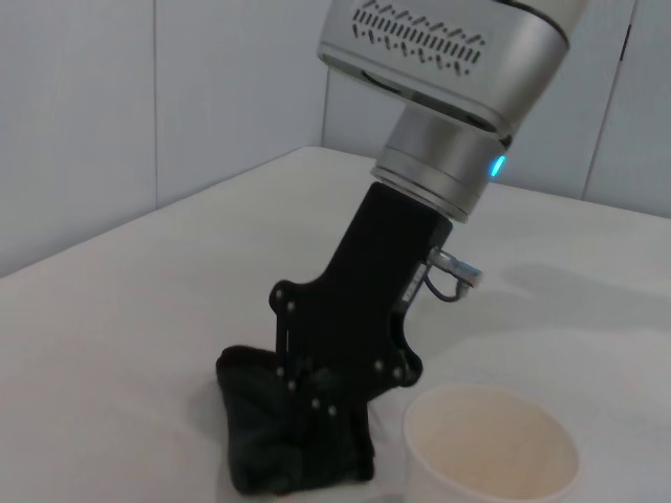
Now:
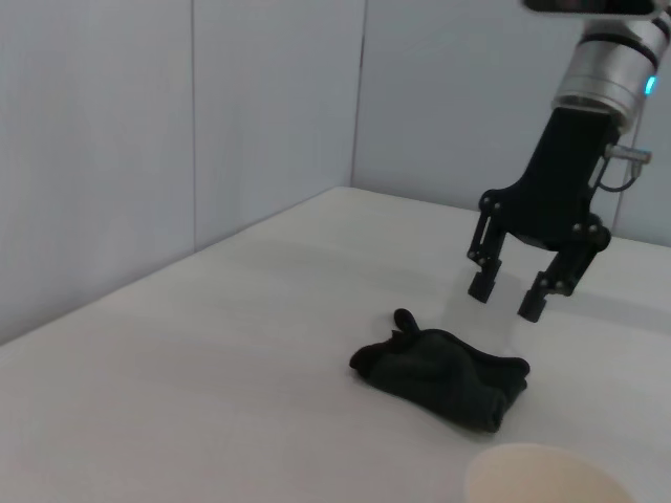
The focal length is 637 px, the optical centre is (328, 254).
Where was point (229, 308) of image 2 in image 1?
[191, 267]
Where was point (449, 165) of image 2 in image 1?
hidden
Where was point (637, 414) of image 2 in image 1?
[605, 376]
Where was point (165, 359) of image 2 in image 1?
[122, 319]
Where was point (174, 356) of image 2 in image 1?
[132, 316]
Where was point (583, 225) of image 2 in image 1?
moved
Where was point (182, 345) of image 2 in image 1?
[142, 304]
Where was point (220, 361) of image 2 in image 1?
[181, 321]
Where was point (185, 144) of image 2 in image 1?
[145, 94]
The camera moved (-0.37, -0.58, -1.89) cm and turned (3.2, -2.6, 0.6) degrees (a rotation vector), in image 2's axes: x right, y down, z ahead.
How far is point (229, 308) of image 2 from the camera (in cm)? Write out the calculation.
In image 1: (191, 267)
Lens distortion: small
Without the rotation = (191, 267) rotated by (-3.2, 2.6, -0.6) degrees = (221, 304)
Shift in x = 221 - 229 = -8 px, too small to triangulate
Estimated depth ≈ 58.4 cm
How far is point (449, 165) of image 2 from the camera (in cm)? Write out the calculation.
In image 1: hidden, so can't triangulate
Estimated depth ≈ 95.8 cm
